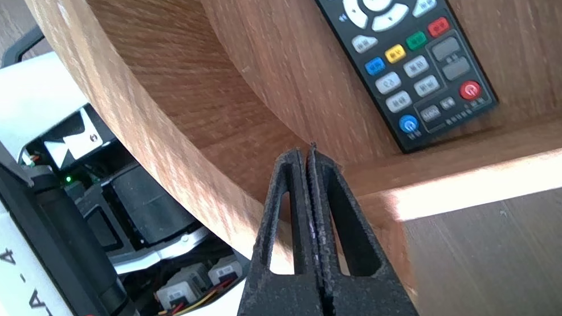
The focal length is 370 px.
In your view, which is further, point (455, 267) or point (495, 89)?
point (455, 267)

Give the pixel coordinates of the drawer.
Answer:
[148,86]

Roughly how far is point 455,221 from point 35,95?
0.71m

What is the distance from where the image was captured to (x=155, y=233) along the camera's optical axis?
22.40 inches

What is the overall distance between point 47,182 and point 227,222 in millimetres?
255

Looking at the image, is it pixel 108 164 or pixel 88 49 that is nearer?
pixel 88 49

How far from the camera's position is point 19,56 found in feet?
1.94

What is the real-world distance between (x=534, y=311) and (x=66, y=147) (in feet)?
2.79

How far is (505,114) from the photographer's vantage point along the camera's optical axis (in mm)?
169

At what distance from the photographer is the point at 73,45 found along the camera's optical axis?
0.416 ft

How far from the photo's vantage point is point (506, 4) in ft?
0.55

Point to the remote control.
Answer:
(398,52)

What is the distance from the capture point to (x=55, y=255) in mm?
250

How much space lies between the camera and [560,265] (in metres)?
0.61

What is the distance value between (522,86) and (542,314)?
66.7 cm

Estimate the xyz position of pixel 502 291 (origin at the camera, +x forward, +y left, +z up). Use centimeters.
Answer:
(65.1, -39.8, -24.1)

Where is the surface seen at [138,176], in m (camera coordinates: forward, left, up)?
(0.548, 0.216, -0.027)

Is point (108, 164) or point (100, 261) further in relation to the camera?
point (108, 164)

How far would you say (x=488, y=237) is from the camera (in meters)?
0.63
